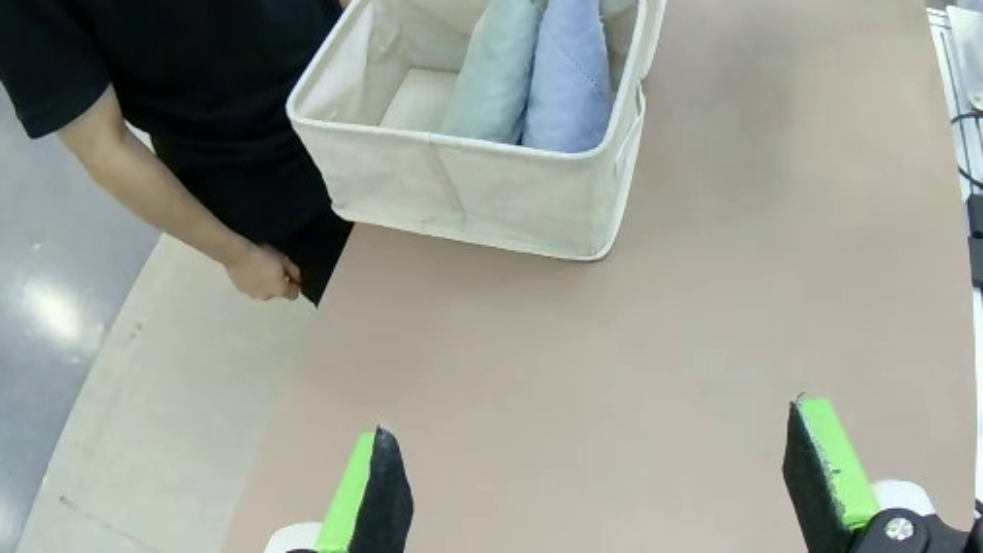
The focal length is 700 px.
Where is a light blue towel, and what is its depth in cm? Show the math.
Pixel: (572, 97)
Edge pixels: (538, 44), (607, 55)
Span in the image = √((607 - 538)² + (55 - 44)²) = 70 px
Real span ≈ 6.0 cm
Distance = focal length × real span / span in the image = 700 × 6.0 / 70 = 60.0 cm
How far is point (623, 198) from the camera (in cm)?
64.1
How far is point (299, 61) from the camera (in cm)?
78.4
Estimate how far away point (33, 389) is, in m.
1.595
